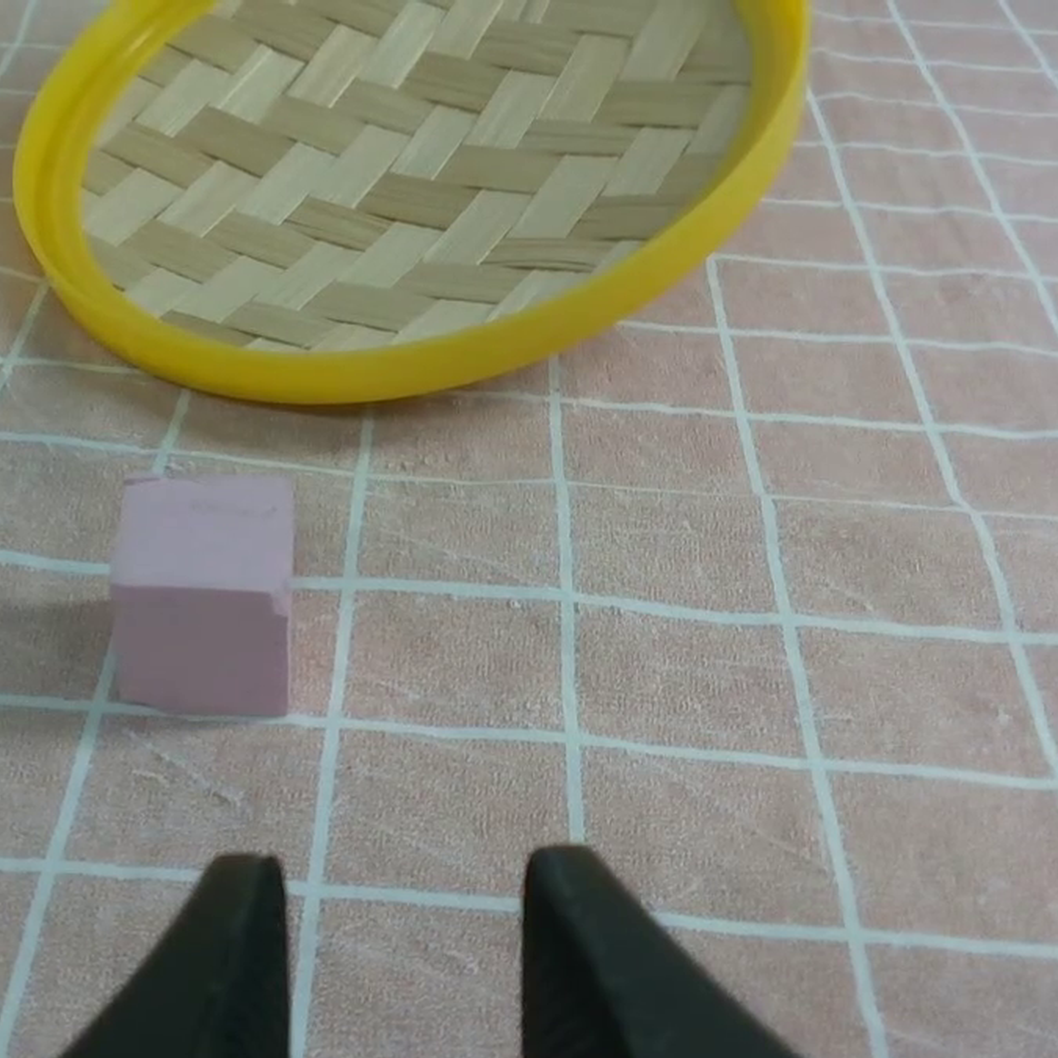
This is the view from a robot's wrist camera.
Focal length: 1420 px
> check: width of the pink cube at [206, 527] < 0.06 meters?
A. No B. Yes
B. Yes
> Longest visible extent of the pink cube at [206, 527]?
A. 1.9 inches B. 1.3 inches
A. 1.9 inches
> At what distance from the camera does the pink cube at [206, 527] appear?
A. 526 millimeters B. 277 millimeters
B. 277 millimeters
